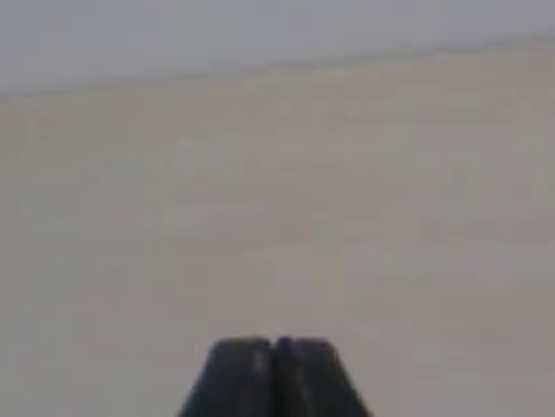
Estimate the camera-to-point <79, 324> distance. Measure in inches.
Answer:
Maybe 17.5 inches.
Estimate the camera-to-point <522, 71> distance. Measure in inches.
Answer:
Maybe 17.6 inches.
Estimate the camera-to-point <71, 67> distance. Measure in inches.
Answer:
Maybe 20.7 inches.
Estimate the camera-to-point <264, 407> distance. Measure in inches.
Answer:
Maybe 3.9 inches.
